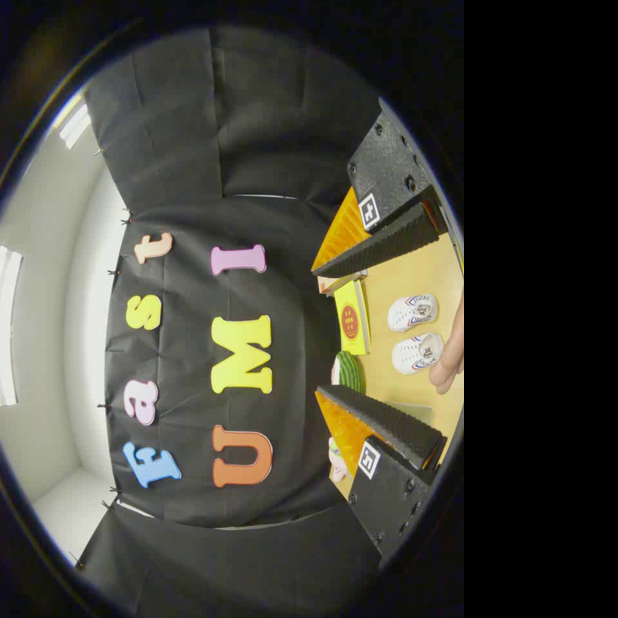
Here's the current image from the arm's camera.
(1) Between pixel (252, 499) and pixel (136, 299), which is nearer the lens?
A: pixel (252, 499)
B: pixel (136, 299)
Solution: A
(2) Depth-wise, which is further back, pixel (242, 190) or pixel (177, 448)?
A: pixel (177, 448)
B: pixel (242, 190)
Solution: B
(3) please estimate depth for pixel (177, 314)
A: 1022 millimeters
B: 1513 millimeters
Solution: A
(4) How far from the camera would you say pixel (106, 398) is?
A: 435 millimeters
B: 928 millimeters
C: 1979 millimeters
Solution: B
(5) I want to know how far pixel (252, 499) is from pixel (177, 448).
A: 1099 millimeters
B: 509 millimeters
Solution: B
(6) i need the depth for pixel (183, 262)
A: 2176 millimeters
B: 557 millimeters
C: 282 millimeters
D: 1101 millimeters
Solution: D
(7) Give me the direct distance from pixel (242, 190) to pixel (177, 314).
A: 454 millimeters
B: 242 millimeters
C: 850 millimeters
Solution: C
